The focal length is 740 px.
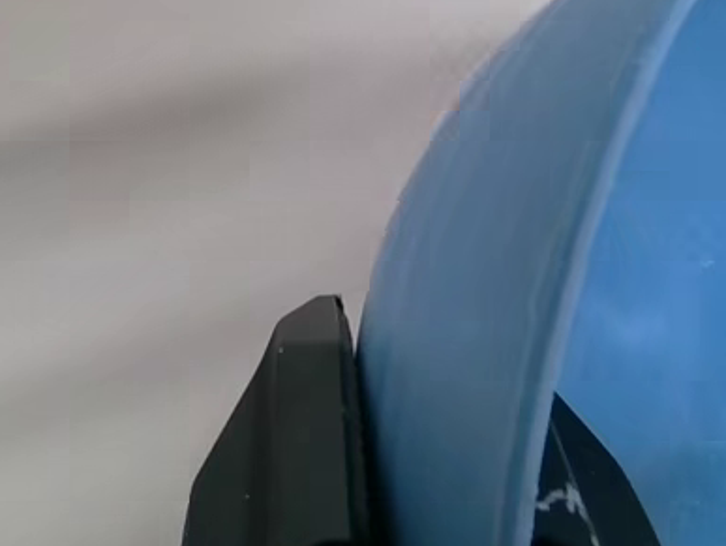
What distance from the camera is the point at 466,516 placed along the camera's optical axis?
62 mm

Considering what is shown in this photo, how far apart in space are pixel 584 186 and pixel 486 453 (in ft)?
0.07

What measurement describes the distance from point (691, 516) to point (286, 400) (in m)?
0.11

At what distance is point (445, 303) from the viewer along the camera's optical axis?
0.07 meters

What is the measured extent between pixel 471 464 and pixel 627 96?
31 millimetres

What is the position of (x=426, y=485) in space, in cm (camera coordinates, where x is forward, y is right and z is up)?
(6.5, 0.5, -1.8)

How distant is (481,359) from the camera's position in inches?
2.42

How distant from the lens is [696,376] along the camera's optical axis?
0.15 m

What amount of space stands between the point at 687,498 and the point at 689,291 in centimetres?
3.9

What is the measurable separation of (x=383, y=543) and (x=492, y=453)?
0.02m

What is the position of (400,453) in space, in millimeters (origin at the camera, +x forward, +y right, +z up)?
(68, 3, -16)

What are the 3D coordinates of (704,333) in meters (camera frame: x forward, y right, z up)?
(0.150, 0.066, -0.012)

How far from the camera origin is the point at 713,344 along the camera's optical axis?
15.2 centimetres

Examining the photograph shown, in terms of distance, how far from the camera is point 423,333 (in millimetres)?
68

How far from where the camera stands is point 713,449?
151mm

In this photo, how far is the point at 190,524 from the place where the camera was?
0.06 m

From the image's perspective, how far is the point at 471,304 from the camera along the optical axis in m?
0.06
